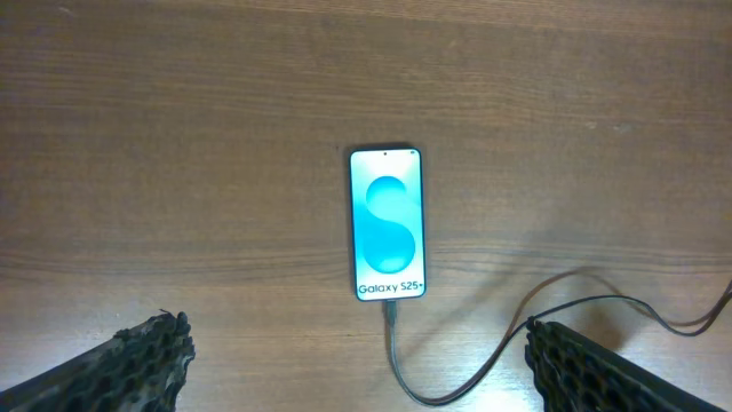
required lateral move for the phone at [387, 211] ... Right
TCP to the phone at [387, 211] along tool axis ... 0.276 m
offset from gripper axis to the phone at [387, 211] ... 0.021 m right and 0.103 m down
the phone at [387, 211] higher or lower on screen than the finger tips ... Higher
